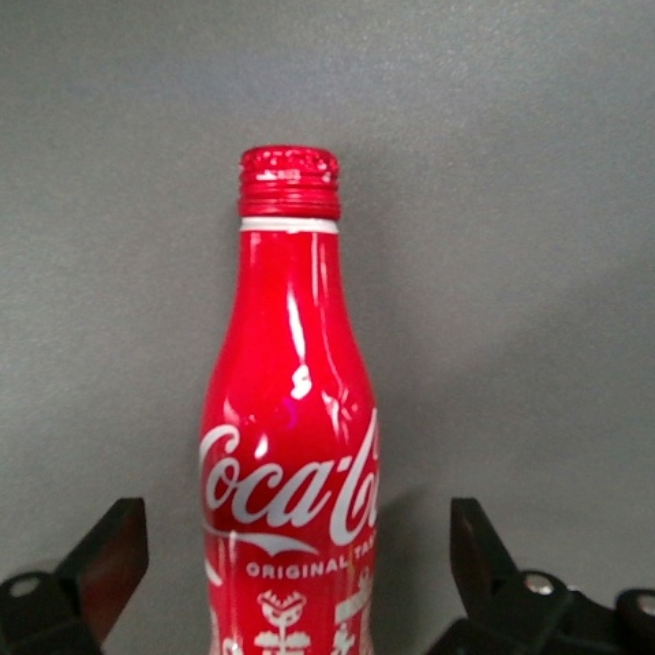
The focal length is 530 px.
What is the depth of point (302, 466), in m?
0.129
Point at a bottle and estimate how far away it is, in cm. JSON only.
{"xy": [287, 450], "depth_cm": 12.8}
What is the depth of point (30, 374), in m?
0.173
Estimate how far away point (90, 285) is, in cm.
17.1
